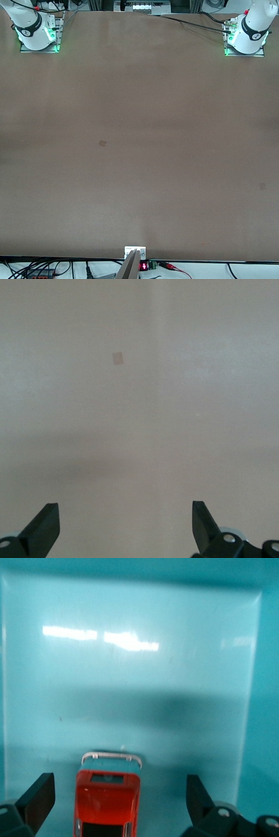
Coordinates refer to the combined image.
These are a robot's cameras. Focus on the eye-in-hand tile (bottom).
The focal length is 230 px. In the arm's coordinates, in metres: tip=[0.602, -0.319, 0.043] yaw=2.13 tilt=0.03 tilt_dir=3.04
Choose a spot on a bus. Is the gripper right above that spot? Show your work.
Bus: pixel (107, 797)
Going straight down, the gripper lands at: (122, 780)
Error right in the picture ≈ -0.010 m
Error up in the picture ≈ -0.007 m
Picture right, in the arm's axes = (cos(yaw), sin(yaw)) = (cos(2.13), sin(2.13)) = (-0.531, 0.848)
Picture up, in the arm's axes = (-sin(yaw), cos(yaw)) = (-0.848, -0.531)
Move = error right · picture right + error up · picture up = -0.010 · (-0.531, 0.848) + (-0.007) · (-0.848, -0.531) = (0.011, -0.005) m
Goal = tip + move = (0.602, -0.319) + (0.011, -0.005) = (0.613, -0.324) m
Distance to move = √(0.011² + (-0.005)²) = 0.012 m
Lined up (within 0.02 m)? 0.012 < 0.02, so yes
